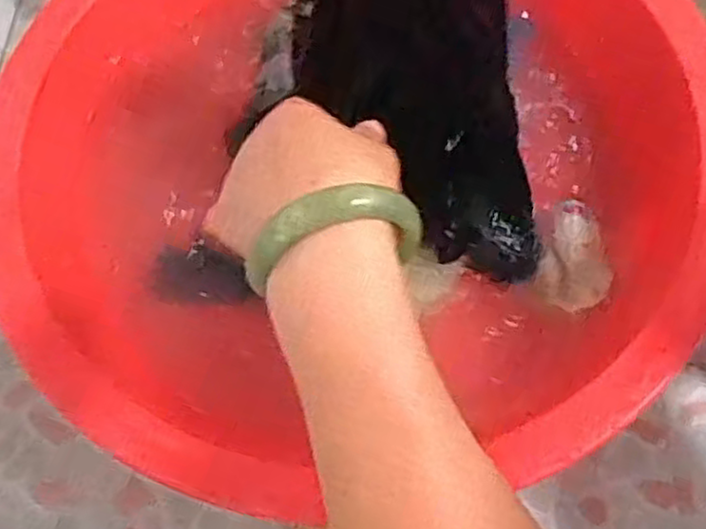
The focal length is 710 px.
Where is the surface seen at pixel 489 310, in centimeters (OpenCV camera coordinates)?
(13.6, 4.4, 69.5)

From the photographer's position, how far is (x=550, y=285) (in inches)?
27.72

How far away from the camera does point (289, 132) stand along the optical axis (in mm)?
299

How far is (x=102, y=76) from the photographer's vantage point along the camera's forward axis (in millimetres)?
760

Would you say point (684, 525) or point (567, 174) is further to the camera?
point (567, 174)

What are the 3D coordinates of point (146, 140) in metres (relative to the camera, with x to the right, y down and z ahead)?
(-0.227, -0.140, 0.791)

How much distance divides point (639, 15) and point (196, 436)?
593 mm

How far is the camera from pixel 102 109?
76.5cm

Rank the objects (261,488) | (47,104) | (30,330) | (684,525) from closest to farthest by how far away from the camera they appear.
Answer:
1. (261,488)
2. (30,330)
3. (684,525)
4. (47,104)

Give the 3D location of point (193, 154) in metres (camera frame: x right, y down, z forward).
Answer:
(-0.182, -0.128, 0.817)

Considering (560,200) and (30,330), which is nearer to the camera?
(30,330)

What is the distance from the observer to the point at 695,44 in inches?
26.98

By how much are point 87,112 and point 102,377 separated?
0.315 metres

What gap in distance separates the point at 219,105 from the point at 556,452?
535mm

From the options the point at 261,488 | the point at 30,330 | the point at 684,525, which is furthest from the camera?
the point at 684,525

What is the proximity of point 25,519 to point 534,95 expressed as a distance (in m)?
0.682

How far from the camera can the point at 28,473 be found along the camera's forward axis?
2.390 feet

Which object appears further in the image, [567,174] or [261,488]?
[567,174]

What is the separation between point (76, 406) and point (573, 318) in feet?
1.479

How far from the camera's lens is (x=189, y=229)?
72.1 cm

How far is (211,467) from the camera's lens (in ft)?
1.784

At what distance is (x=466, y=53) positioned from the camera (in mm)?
654

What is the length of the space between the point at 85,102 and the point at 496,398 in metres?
0.518
